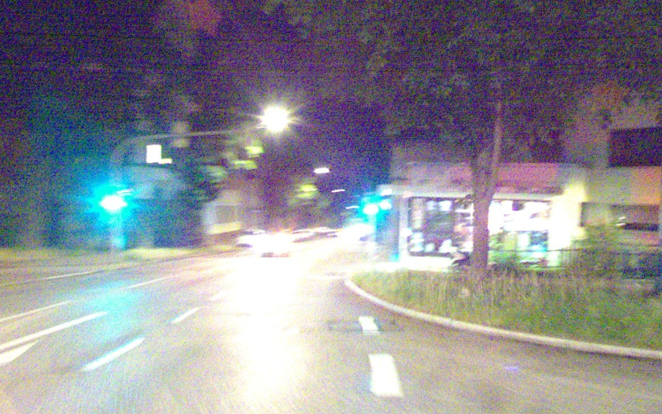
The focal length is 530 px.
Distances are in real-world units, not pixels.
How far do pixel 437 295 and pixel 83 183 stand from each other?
2723cm

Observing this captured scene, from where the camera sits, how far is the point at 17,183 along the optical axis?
32.1 m

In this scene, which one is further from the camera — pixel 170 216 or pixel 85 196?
pixel 170 216

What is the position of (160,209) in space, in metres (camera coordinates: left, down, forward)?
(10.92, 0.17, 35.09)

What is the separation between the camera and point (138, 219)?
31.6 m

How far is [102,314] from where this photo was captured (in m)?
9.81

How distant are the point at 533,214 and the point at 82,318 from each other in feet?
59.4

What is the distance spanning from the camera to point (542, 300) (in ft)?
27.9

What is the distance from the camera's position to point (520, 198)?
18.2 m

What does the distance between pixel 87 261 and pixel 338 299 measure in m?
15.7

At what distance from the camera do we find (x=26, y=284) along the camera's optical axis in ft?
50.4

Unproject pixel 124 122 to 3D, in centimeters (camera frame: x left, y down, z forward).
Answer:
(1009, -405, 2715)

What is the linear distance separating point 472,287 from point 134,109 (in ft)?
85.1

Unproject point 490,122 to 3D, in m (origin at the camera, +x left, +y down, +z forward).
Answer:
(-3.39, -1.73, 10.94)

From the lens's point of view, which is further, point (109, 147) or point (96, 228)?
point (96, 228)

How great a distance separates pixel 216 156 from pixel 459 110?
22.9m

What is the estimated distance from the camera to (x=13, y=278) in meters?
16.5

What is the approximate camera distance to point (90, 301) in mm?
11811

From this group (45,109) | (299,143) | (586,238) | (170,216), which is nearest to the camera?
(586,238)

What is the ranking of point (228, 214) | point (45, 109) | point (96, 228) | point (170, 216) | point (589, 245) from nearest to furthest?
point (589, 245)
point (45, 109)
point (96, 228)
point (170, 216)
point (228, 214)

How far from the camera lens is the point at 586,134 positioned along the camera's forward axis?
1845 centimetres

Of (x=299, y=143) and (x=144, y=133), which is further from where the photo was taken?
(x=299, y=143)

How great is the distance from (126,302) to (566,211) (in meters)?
14.0
